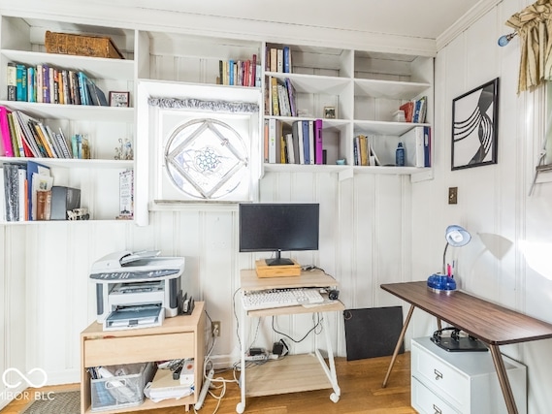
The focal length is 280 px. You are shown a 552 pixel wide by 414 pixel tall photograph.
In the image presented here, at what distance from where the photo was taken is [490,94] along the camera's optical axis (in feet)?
5.21

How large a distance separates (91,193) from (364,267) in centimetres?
215

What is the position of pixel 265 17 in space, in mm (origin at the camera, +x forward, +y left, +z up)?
(1868, 67, 1246)

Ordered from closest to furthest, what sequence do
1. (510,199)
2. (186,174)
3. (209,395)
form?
(510,199), (209,395), (186,174)

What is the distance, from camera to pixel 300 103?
2.26 meters

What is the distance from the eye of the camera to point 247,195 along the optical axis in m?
2.28

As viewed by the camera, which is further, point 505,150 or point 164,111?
point 164,111

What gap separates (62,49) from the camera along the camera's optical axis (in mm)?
1813

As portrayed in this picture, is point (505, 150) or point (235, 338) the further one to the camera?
point (235, 338)

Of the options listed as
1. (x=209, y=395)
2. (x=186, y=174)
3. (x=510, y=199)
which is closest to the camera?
(x=510, y=199)

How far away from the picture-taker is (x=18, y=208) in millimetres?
1774

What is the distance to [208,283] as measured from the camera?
2195 mm

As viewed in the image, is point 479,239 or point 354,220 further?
point 354,220

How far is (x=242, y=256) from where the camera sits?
2.22 meters

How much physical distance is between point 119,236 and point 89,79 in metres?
1.10

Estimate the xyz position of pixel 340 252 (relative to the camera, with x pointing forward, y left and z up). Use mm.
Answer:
(2313, -532, -377)

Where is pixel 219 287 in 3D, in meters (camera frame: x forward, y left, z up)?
(2.21, 0.43, -0.62)

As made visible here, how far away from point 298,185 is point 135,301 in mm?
1371

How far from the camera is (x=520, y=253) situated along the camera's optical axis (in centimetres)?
142

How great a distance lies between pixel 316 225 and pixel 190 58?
5.15 feet

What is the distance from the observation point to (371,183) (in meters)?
2.33

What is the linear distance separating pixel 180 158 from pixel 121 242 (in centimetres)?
76

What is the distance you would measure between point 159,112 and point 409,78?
6.82 feet
